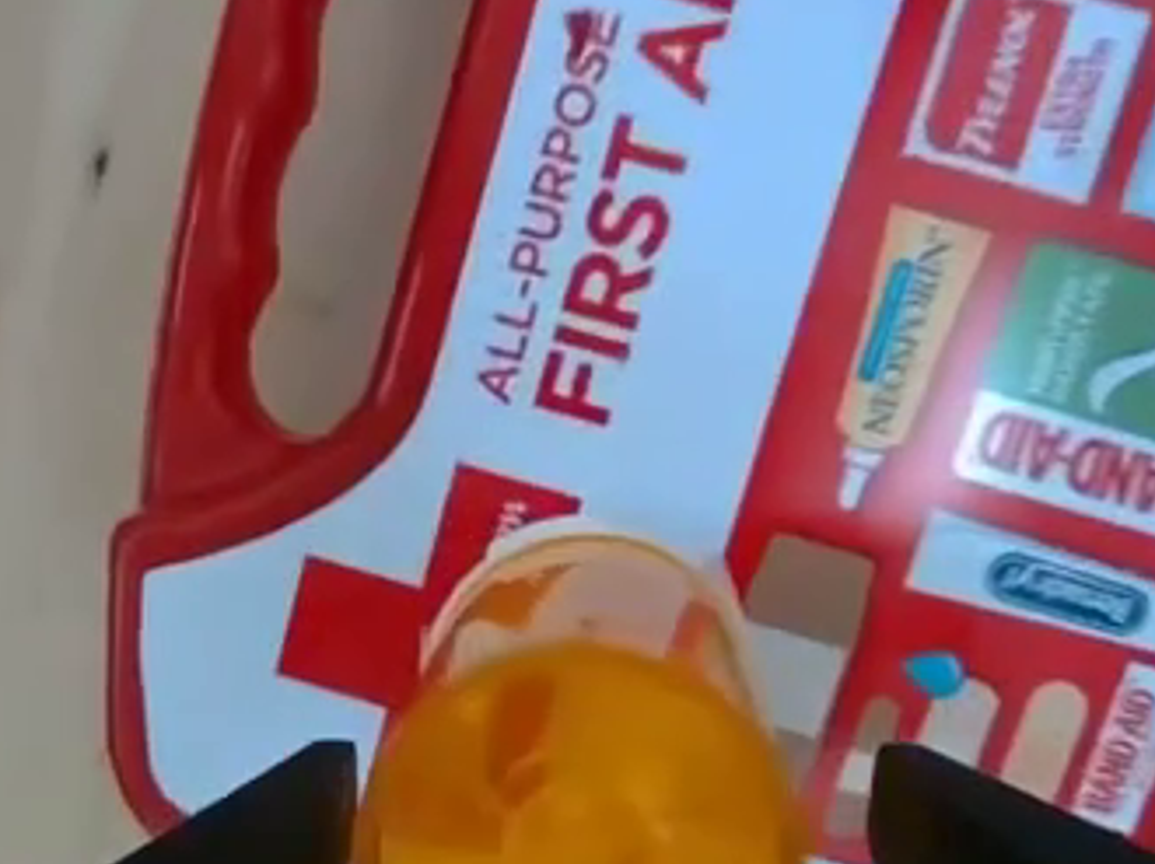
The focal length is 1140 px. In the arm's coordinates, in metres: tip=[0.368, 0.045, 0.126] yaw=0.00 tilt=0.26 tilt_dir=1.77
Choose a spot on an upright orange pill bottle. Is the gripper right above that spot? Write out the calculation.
Upright orange pill bottle: at (579, 844)
Where the gripper would land: (618, 786)
Offset right in the image: about -0.004 m
Offset up in the image: about 0.000 m
Image right, in the arm's axes = (cos(yaw), sin(yaw)) = (cos(0.00), sin(0.00)) = (1.000, 0.000)
Image up, in the arm's axes = (-sin(yaw), cos(yaw)) = (0.000, 1.000)
Move = offset right * image right + offset up * image up = -0.004 * (1.000, 0.000) + 0.000 * (0.000, 1.000) = (-0.004, 0.000) m
Goal = tip + move = (0.368, 0.045) + (-0.004, 0.000) = (0.364, 0.045) m
Distance to move = sqrt((-0.004)^2 + 0.000^2) = 0.004 m
Lined up (within 0.02 m)? 0.004 < 0.02, so yes
